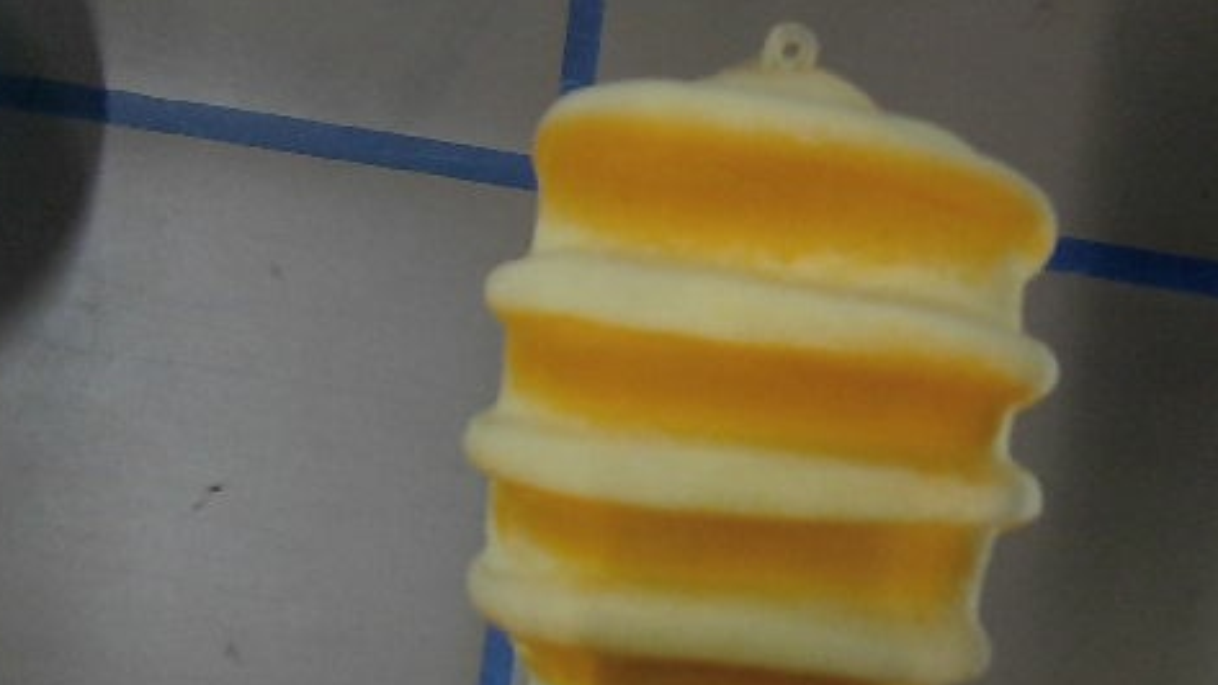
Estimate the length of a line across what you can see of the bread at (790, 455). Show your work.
Actual size ~ 6.0 cm
Edges: (472, 461), (1010, 452)
Size in the image = sqrt((1010 - 472)**2 + (461 - 452)**2) = 538 px
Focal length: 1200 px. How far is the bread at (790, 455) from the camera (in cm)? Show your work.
Distance = focal length * actual size / size in the image = 1200 * 6.0 / 538 = 13.4 cm
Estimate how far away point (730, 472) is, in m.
0.12
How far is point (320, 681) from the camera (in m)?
0.38
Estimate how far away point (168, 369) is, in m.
0.36
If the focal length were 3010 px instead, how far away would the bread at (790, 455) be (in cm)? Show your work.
Distance = focal length * actual size / size in the image = 3010 * 6.0 / 538 = 33.6 cm
